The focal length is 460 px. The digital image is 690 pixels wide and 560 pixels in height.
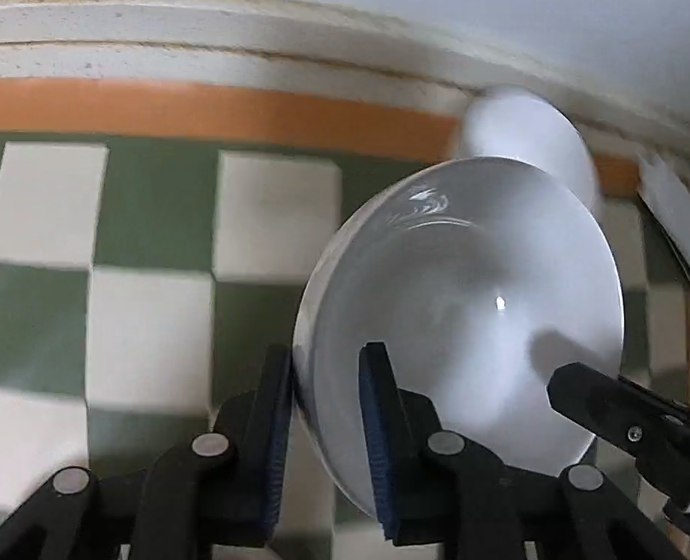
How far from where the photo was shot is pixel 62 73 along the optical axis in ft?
0.830

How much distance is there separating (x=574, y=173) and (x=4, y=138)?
40.5cm

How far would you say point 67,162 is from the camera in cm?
25.2

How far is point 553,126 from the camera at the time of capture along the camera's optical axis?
0.970 ft

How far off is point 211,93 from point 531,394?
26.4 cm

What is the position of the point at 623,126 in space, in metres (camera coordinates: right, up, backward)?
(0.289, 0.149, -0.389)

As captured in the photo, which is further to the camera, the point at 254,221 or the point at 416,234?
the point at 254,221

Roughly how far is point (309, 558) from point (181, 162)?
10.84 inches

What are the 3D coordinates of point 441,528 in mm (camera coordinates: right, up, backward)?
(17, -43, -70)

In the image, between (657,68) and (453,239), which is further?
(657,68)

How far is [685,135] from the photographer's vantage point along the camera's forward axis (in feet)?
1.297

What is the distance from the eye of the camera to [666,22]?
0.807 feet

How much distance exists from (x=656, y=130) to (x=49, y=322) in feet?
1.865

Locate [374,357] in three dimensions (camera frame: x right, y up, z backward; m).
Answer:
(0.007, -0.019, -0.112)

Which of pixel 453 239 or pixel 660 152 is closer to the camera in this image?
pixel 453 239

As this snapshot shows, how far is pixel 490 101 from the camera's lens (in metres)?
0.282

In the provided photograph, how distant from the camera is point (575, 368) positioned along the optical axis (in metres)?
0.144

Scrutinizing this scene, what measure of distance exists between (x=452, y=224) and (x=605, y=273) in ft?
0.187

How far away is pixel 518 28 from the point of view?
0.291 m

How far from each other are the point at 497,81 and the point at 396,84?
0.301 ft

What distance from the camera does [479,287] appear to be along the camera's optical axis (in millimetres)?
164

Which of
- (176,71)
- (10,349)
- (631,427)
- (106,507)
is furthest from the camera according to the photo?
(176,71)

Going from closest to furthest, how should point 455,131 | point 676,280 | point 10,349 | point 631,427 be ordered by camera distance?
1. point 631,427
2. point 10,349
3. point 455,131
4. point 676,280
